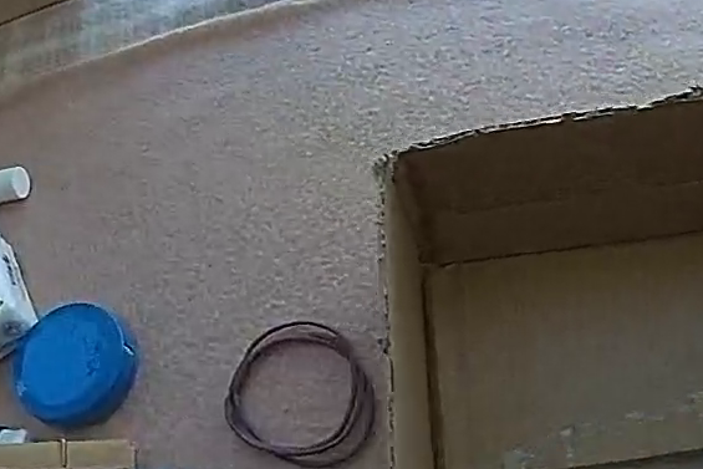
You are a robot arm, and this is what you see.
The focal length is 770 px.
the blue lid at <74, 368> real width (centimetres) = 5.0
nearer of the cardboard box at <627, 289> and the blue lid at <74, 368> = cardboard box
